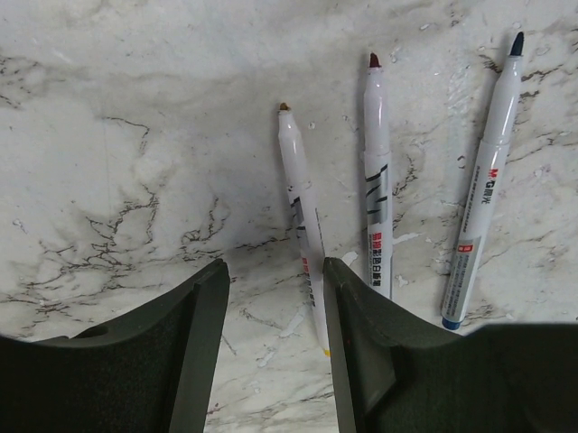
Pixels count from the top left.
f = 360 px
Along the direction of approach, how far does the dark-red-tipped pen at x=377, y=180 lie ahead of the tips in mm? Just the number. 13
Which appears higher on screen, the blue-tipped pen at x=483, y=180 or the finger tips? the blue-tipped pen at x=483, y=180
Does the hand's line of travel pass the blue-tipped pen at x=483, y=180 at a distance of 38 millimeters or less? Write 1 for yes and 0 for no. 0
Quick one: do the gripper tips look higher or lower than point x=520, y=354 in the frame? higher
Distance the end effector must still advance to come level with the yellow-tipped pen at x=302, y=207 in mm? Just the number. 12
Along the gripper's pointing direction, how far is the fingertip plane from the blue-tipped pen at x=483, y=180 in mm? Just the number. 17
